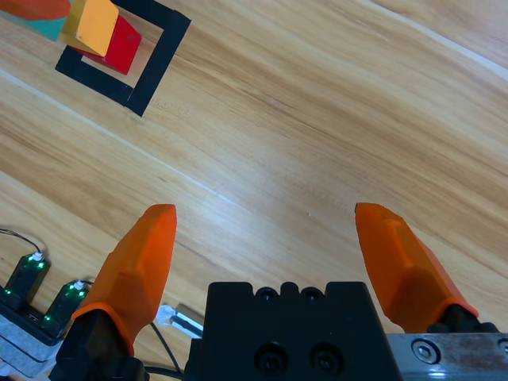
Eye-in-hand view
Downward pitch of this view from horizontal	84°
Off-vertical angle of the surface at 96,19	4°
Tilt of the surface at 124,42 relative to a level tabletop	88°
